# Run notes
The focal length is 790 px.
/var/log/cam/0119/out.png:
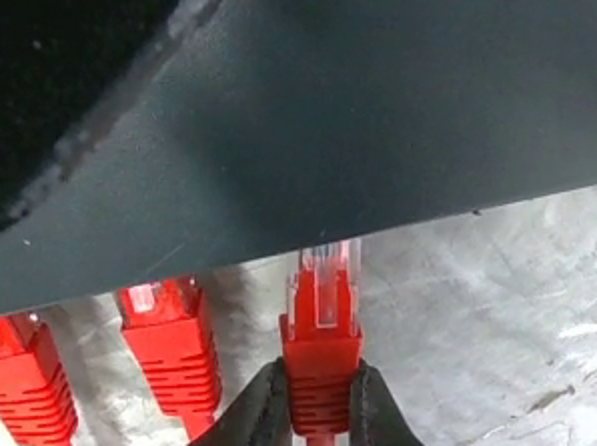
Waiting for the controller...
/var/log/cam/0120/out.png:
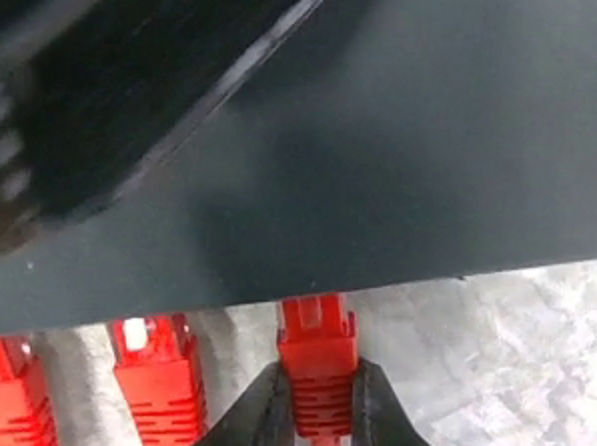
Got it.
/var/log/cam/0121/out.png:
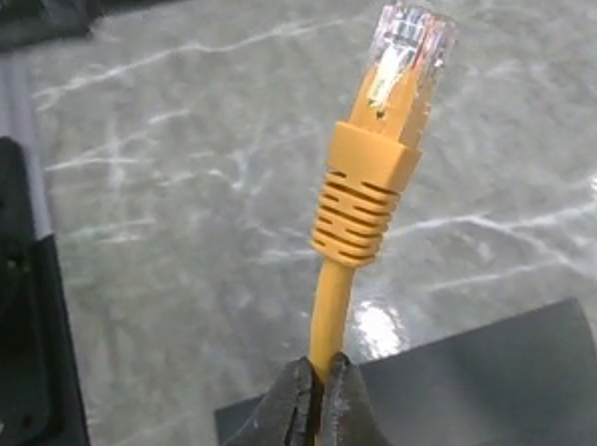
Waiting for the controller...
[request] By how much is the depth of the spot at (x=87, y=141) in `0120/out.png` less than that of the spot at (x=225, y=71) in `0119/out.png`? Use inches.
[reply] 1.5 inches
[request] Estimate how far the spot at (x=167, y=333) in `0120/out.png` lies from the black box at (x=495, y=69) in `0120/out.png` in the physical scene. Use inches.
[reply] 2.7 inches
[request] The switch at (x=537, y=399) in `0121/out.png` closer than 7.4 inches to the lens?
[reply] no
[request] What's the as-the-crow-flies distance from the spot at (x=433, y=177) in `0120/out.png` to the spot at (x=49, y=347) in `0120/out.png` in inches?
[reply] 3.3 inches
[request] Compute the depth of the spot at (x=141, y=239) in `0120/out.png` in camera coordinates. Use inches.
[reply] 4.7 inches
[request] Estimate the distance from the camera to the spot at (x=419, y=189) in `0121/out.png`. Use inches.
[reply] 14.2 inches
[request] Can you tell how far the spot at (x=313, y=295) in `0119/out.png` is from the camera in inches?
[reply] 5.2 inches
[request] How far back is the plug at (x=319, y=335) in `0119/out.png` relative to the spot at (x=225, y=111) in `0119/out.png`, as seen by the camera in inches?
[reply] 1.1 inches
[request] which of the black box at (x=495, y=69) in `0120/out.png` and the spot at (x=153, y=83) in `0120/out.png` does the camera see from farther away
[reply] the black box at (x=495, y=69) in `0120/out.png`
